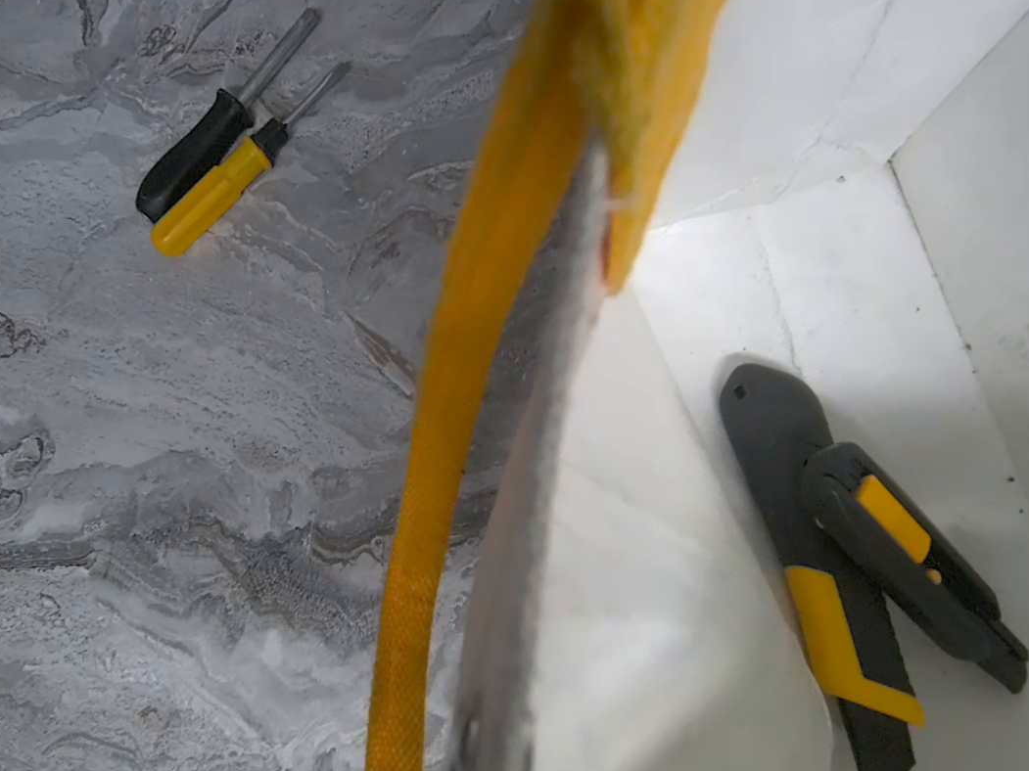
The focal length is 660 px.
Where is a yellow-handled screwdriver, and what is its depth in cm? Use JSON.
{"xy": [224, 183], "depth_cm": 34.7}
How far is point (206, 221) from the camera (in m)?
0.35
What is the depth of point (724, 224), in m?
0.29
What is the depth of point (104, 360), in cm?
35.6
